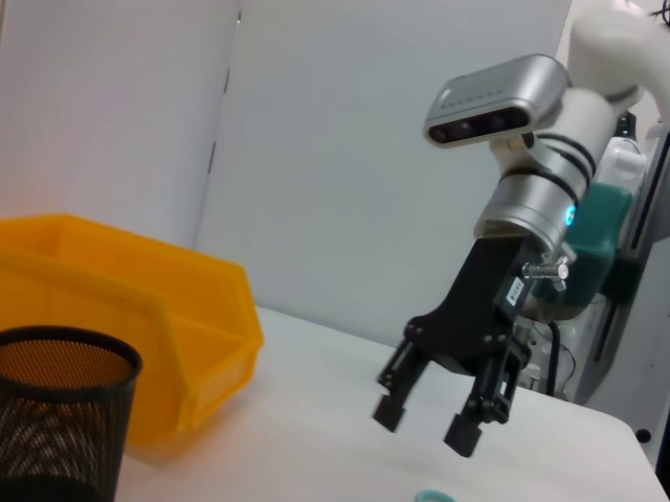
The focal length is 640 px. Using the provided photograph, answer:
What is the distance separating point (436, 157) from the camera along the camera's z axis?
81.5 centimetres

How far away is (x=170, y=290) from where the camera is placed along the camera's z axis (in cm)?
56.9

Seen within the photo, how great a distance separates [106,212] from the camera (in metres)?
0.671

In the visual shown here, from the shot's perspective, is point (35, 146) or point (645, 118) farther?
point (645, 118)

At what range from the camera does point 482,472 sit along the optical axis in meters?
0.551

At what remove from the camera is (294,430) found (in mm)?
547

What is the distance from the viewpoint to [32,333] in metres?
0.369

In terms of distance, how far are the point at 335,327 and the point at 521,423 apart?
285mm

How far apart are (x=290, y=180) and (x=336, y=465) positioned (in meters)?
0.448

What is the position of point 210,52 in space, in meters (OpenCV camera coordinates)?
(-0.145, -0.249, 0.794)

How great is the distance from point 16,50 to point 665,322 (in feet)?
5.945

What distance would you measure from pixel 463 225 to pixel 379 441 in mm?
352

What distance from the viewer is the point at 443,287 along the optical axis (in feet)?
2.744

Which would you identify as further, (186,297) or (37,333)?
(186,297)

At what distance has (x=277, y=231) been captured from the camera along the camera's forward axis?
87.4 centimetres

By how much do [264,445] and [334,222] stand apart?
0.400 meters

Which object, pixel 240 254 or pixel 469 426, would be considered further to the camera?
pixel 240 254

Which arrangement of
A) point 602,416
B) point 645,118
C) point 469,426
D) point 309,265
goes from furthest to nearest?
point 645,118, point 309,265, point 602,416, point 469,426

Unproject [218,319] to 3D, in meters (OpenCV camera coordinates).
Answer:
(-0.097, 0.058, 0.563)

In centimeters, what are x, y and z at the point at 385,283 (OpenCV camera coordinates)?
(7.7, 4.1, 85.2)

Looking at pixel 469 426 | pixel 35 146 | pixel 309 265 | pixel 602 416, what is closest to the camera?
pixel 469 426

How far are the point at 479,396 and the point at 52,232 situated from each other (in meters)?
0.395

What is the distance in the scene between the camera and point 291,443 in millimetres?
523
